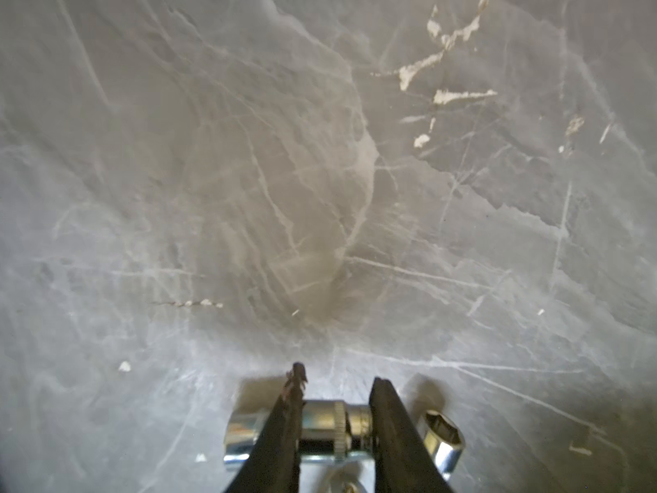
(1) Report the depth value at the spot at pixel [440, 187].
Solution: 0.122 m or so.
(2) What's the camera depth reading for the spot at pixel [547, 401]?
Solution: About 0.133 m from the camera.
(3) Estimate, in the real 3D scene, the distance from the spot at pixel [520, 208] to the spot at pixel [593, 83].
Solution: Estimated: 0.065 m.
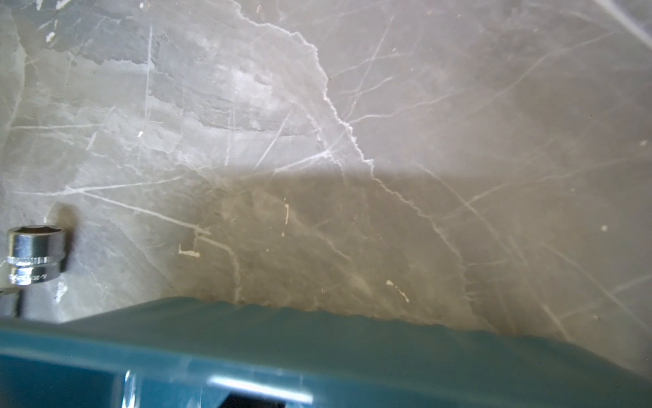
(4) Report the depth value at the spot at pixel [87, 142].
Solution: 0.135 m or so.
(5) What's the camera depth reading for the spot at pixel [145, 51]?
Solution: About 0.132 m from the camera.
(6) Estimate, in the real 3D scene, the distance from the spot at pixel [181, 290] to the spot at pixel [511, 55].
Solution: Estimated: 0.188 m.
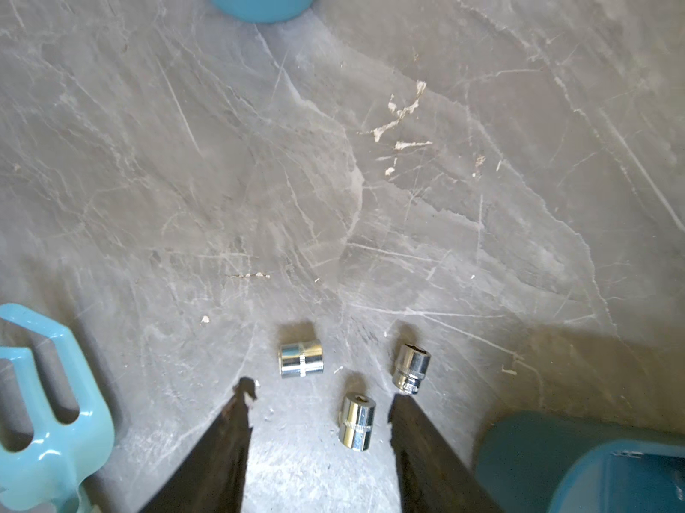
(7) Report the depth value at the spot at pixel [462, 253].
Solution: 0.221 m or so.
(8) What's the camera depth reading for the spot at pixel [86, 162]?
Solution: About 0.160 m from the camera.
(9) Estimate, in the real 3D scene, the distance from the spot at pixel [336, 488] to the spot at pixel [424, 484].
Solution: Estimated: 0.148 m.
